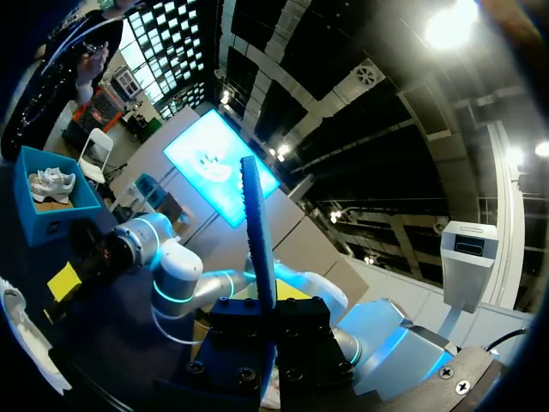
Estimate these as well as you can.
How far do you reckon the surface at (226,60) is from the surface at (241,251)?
7141 millimetres
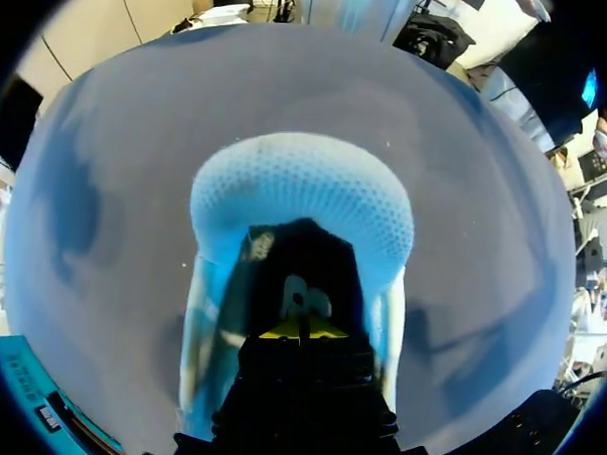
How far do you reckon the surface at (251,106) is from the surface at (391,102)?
145 millimetres
